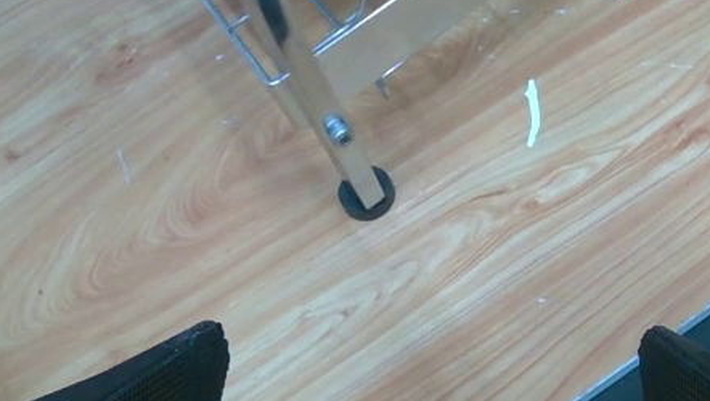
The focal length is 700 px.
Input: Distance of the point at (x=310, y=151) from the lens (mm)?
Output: 320 mm.
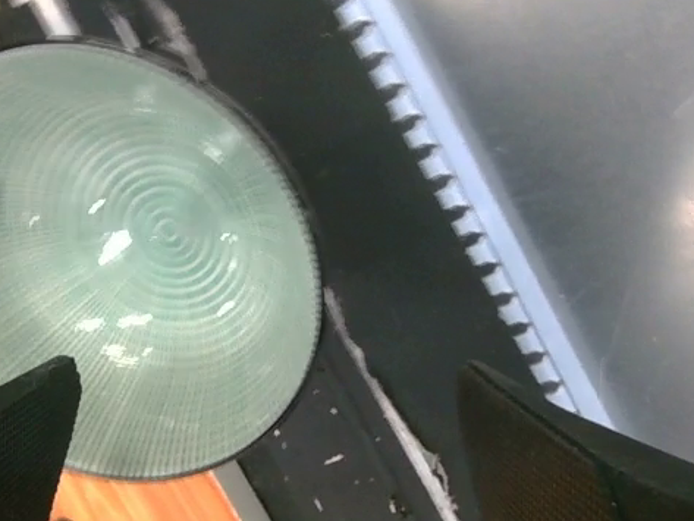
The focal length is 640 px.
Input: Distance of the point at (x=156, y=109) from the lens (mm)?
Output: 151 mm.
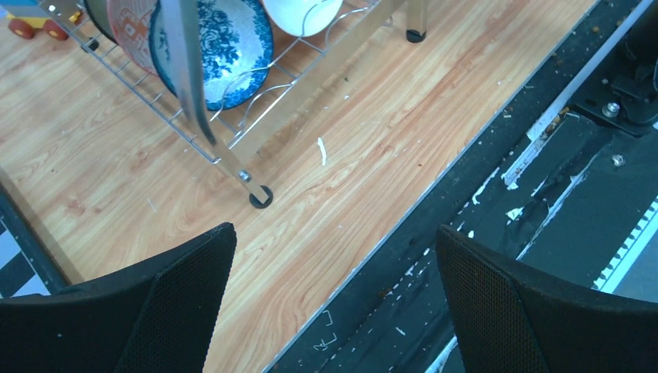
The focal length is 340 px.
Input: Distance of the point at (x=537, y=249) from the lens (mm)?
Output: 282 mm.
